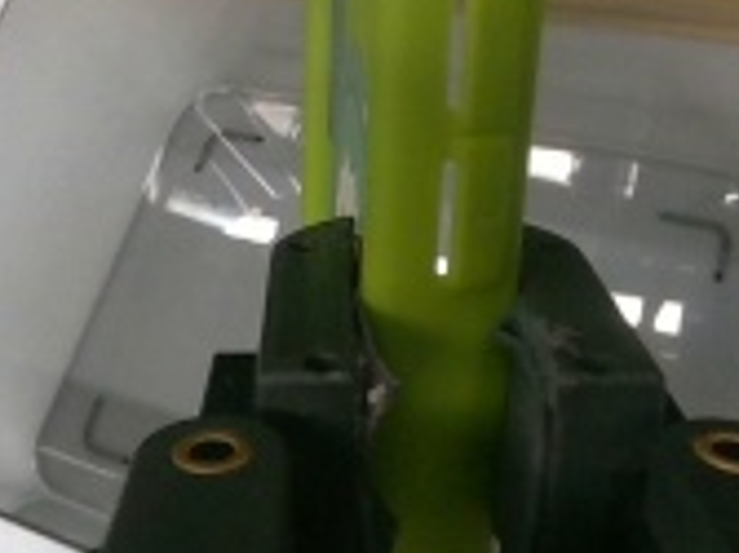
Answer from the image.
camera to the spot at pixel (369, 280) distance pls
A: 14 centimeters
B: 9 centimeters
Answer:
B
The spot at pixel (134, 134) is how far from the camera?
A: 59 centimeters
B: 100 centimeters
C: 35 centimeters
Answer:
C
Measure how far the spot at pixel (130, 404) and the spot at pixel (471, 117) are from each other.
A: 40 centimeters
B: 27 centimeters
C: 18 centimeters
D: 12 centimeters
Answer:
B
Find the depth of the spot at pixel (679, 488).
A: 2 centimeters
B: 7 centimeters
C: 4 centimeters
Answer:
B
whats closer to the camera the spot at pixel (396, 258) or the spot at pixel (130, 404)
A: the spot at pixel (396, 258)
B: the spot at pixel (130, 404)
Answer:
A
For this image, determine the depth of the spot at pixel (471, 117).
A: 17 centimeters
B: 8 centimeters
Answer:
B
